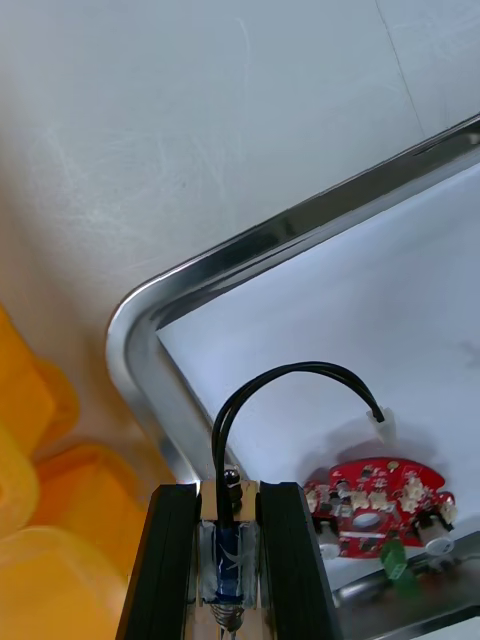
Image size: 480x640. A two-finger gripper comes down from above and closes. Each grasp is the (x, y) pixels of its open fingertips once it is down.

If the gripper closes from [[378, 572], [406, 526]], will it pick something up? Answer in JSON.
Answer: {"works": false, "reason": "blocked"}

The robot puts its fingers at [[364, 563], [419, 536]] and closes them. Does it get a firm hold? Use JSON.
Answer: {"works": false, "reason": "blocked"}

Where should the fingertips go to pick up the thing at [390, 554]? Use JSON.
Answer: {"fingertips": [[365, 547], [414, 559]]}

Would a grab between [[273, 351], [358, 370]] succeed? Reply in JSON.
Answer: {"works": false, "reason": "too_narrow"}

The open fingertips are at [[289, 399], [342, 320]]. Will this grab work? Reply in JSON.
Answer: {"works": true}

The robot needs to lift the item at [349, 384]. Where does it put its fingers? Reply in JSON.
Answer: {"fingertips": [[295, 409], [342, 311]]}

